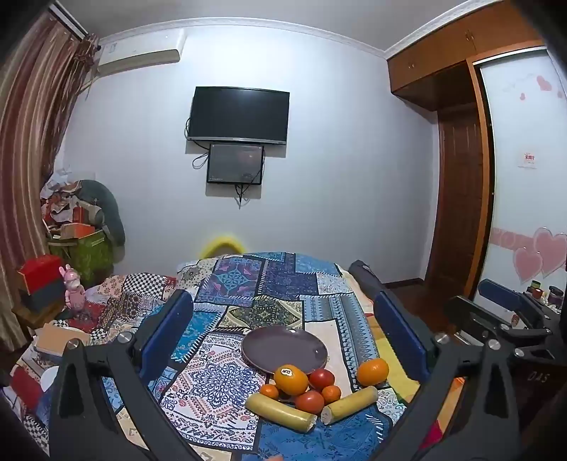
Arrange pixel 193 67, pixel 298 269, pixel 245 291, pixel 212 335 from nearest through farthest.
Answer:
1. pixel 212 335
2. pixel 245 291
3. pixel 298 269
4. pixel 193 67

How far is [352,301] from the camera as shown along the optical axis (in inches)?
25.99

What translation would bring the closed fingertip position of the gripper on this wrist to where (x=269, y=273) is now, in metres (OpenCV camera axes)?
(-0.055, 0.135, 0.683)

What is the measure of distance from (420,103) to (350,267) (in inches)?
75.47

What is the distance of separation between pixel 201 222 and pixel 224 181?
362mm

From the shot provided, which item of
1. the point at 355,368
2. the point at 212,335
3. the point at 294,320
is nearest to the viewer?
the point at 355,368

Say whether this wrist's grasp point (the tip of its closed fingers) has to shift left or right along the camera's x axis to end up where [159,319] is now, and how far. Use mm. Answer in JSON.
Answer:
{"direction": "left", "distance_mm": 56}

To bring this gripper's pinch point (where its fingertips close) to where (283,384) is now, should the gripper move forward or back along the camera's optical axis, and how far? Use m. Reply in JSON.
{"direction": "forward", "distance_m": 0.162}

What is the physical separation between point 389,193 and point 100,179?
2.587 metres

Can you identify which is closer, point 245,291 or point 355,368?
point 355,368

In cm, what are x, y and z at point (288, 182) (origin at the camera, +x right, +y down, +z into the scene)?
(2.9, -36.0, 164.9)

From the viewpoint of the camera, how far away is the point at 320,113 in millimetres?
1597

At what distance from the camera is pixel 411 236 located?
2032 mm

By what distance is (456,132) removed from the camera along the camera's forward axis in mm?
1572

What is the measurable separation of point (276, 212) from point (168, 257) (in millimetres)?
934

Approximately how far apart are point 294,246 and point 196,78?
160.3cm

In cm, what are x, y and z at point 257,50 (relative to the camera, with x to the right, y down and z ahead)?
(-22.6, -150.5, 137.5)

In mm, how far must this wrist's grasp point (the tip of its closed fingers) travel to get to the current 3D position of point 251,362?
341

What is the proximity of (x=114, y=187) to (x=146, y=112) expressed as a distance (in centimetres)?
65.4

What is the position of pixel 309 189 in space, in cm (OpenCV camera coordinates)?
(19.7, -31.1, 169.5)

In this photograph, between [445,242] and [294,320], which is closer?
[294,320]

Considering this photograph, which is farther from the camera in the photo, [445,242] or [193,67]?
[445,242]

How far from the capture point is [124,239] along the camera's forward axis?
4.595 ft

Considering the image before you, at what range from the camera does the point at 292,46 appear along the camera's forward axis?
4.673 feet

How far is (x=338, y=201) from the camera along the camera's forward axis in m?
1.768

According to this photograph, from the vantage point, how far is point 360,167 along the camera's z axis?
69.20 inches

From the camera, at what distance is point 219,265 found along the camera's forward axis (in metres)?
0.842
